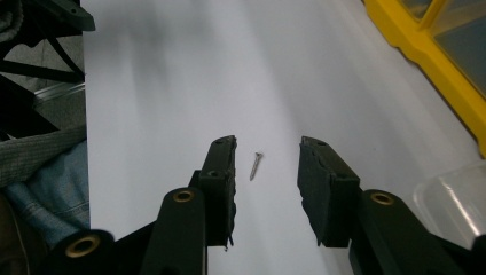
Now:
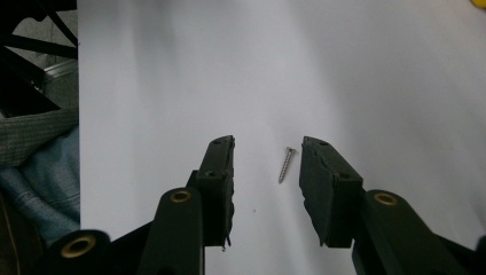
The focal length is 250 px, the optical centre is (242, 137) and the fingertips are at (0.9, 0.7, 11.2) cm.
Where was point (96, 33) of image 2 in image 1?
[100, 64]
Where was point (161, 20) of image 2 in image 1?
[155, 52]
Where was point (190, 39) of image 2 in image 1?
[180, 68]
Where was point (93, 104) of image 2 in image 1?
[98, 123]
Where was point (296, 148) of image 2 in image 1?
[262, 153]
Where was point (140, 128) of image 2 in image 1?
[139, 141]
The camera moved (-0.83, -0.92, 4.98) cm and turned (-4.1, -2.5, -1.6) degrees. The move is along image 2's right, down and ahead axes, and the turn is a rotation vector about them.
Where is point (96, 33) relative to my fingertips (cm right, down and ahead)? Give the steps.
In image 1: (100, 64)
Lens distortion: small
With the camera's turn undone = (100, 64) rotated by (4.1, 2.5, 1.6) degrees = (113, 42)
Disparity in x = 113 − 96 = 17 px
Pixels from centre = 113 − 242 = -129 px
Depth = (focal length × move right − pixels from centre × move ahead) / disparity = (250 × (-0.83) − (-129) × 4.98) / 17 = (-207.5 − (-642.42)) / 17 = 434.92 / 17 = 25.6 cm
Right of the camera = (x − centre x) × depth / focal length = (96 − 242) × 25.6 / 250 = -15.0 cm
Down from the camera = (y − centre y) × depth / focal length = (33 − 137) × 25.6 / 250 = -10.6 cm
Offset = (right, down, depth) − fingertips = (-15.0, -10.6, 25.6) − (0.9, 0.7, 11.2) = (-15.9, -11.3, 14.4) cm
Between the fingers? no
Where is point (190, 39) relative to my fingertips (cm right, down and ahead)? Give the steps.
In image 1: (180, 68)
Lens distortion: small, but the point shifts too little to triangulate reliably
Depth ≈ 22.8 cm
Right of the camera = (x − centre x) × depth / focal length = (190 − 242) × 22.8 / 250 = -4.7 cm
Down from the camera = (y − centre y) × depth / focal length = (39 − 137) × 22.8 / 250 = -8.9 cm
Offset = (right, down, depth) − fingertips = (-4.7, -8.9, 22.8) − (0.9, 0.7, 11.2) = (-5.6, -9.6, 11.6) cm
Between the fingers? no
